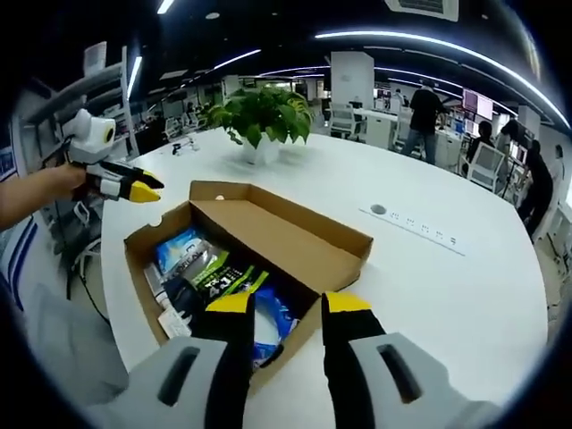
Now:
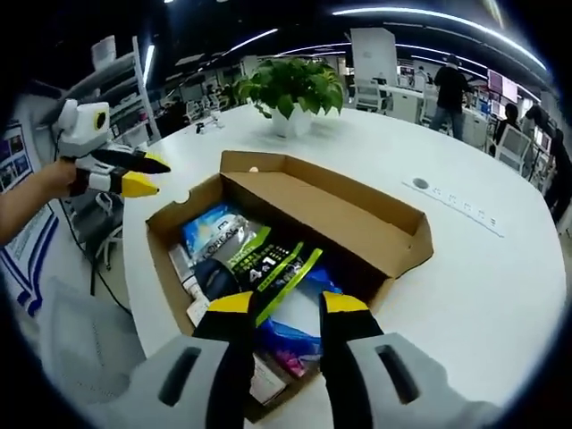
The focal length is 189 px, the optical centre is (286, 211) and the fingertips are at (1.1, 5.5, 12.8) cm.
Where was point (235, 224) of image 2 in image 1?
[200, 248]
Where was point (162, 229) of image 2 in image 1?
[138, 248]
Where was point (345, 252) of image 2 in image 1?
[284, 275]
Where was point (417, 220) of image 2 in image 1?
[366, 244]
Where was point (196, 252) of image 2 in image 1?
[167, 271]
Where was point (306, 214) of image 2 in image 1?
[257, 242]
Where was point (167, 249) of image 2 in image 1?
[142, 267]
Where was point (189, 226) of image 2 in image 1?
[162, 247]
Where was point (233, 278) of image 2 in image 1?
[197, 294]
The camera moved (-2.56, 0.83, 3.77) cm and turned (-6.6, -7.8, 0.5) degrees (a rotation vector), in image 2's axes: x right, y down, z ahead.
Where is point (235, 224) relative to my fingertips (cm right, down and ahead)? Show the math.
Same point in image 1: (200, 248)
Lens distortion: small
With the camera's turn undone = (200, 248) rotated by (6.6, 7.8, -0.5) degrees = (231, 225)
Parallax in x = 231 - 235 = -4 px, too small to triangulate
Estimated depth ≈ 27.3 cm
Right of the camera ≈ -7.6 cm
Down from the camera ≈ 2.0 cm
Offset = (right, down, depth) - fingertips = (-7.6, 2.0, 27.3) - (1.1, 5.5, 12.8) = (-8.7, -3.5, 14.5) cm
Between the fingers? no
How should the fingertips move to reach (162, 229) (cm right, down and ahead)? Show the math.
Same point in image 1: (138, 248)
Lens distortion: too large to triangulate
Estimated depth ≈ 25.4 cm
Right of the camera ≈ -19.9 cm
Down from the camera ≈ 2.9 cm
Offset = (right, down, depth) - fingertips = (-19.9, 2.9, 25.4) - (1.1, 5.5, 12.8) = (-21.0, -2.6, 12.6) cm
Between the fingers? no
